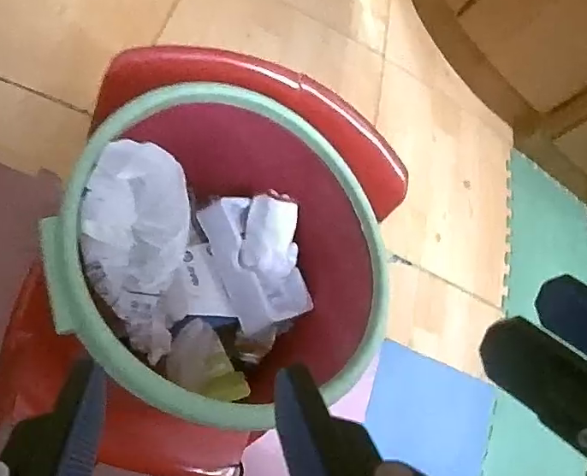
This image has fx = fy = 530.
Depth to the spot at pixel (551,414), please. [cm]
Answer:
It's 10.8 cm away.
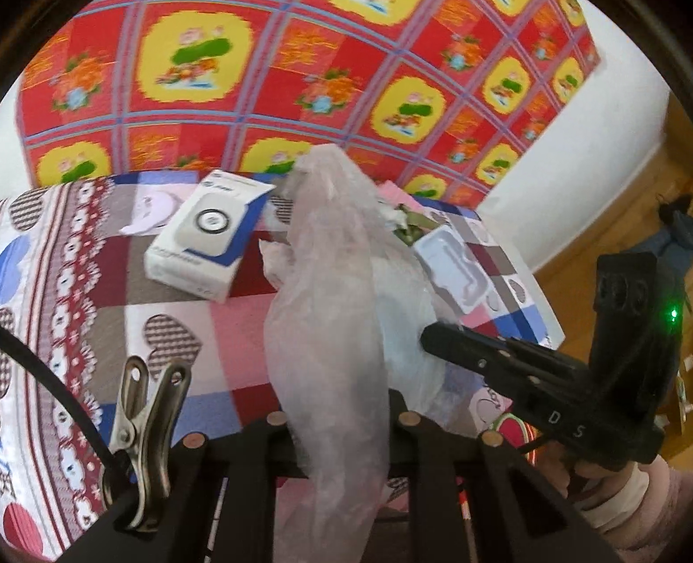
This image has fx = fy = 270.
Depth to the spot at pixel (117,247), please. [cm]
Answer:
It's 18.7 cm away.
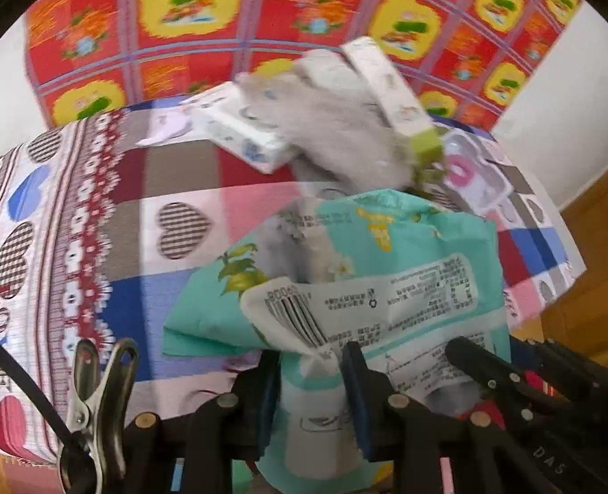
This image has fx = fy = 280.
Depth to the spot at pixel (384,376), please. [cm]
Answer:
It's 8.7 cm away.
